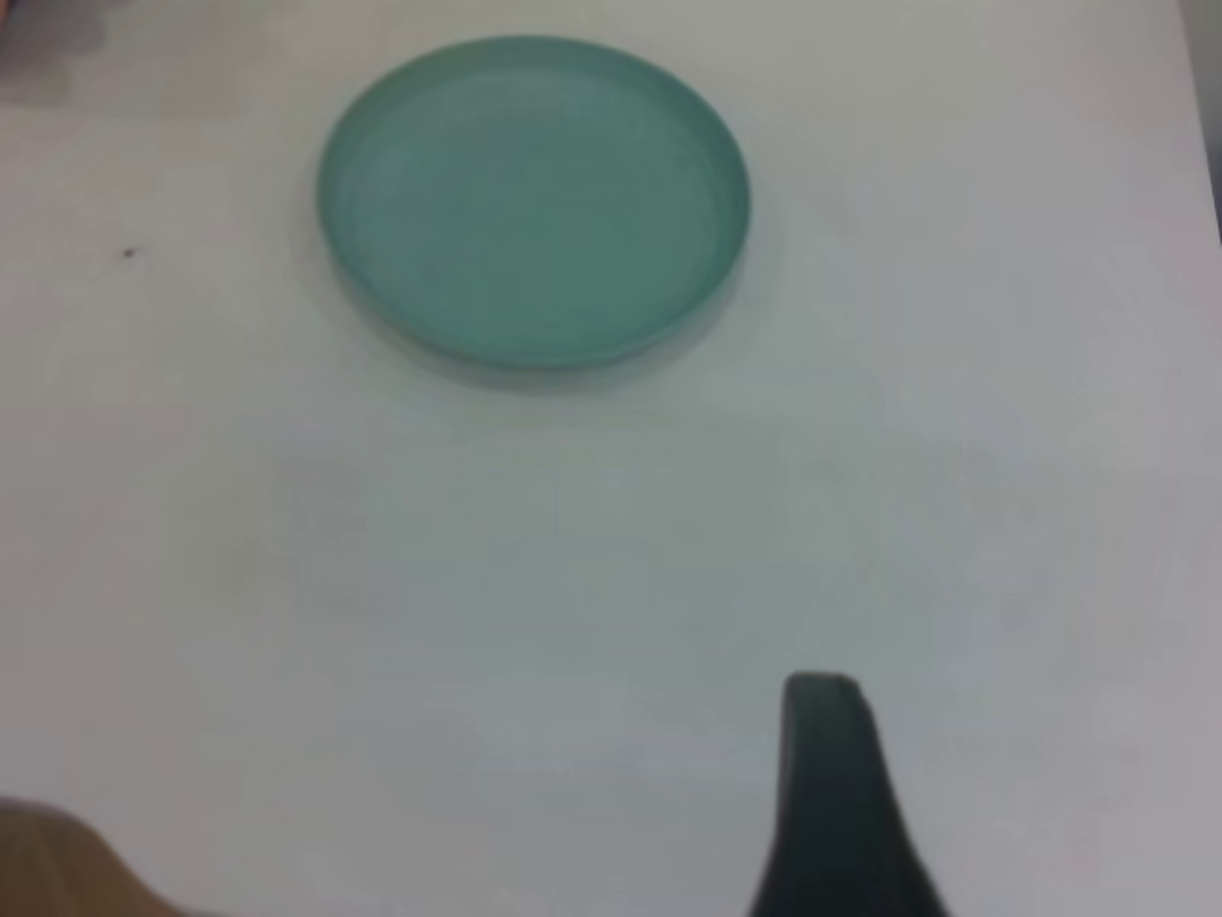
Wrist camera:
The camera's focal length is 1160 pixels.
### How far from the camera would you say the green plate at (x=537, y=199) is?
22.3 in

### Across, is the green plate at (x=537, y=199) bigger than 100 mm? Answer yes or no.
yes

